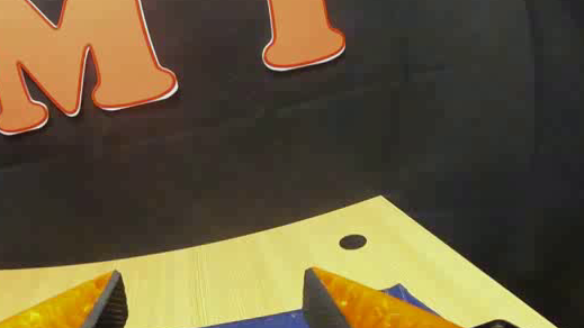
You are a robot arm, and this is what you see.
How far off is the table near <246, 272> from whoever took this picture (cm)?
Answer: Estimated at 65.4 cm.
Estimate the distance from the camera to pixel <113, 102>. Report lengths in cm.
Answer: Looks like 59.0 cm.
Are the camera and pixel <218, 180> less than 40 cm apart? (Y/N)
Answer: N
Depth of pixel <352, 225> from the viewer (cm)?
Answer: The camera is 76.5 cm from pixel <352, 225>.
Which has the lower depth value, pixel <337, 266> or pixel <441, 287>?
Answer: Pixel <441, 287> is in front.
Going by depth from the camera, is pixel <203, 24> the nearer one relative to pixel <406, 169>? (Y/N)
Answer: Y
